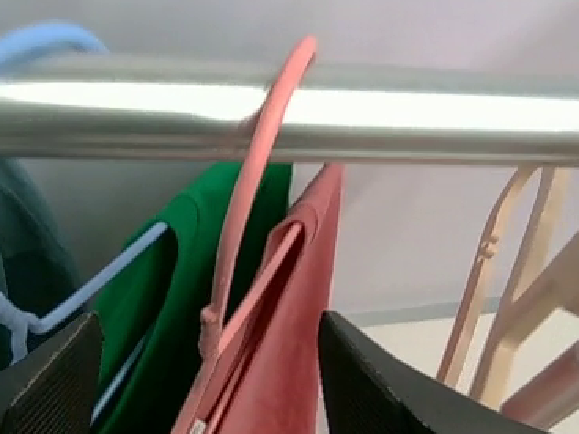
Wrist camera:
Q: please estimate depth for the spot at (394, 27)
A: It's roughly 16.6 inches from the lens.
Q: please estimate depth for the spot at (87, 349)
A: It's roughly 4.9 inches from the lens.
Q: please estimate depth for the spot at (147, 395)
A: It's roughly 11.5 inches from the lens.
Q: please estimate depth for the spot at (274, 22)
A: It's roughly 15.3 inches from the lens.
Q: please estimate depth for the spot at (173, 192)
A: It's roughly 18.7 inches from the lens.
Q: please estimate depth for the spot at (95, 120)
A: It's roughly 4.3 inches from the lens.
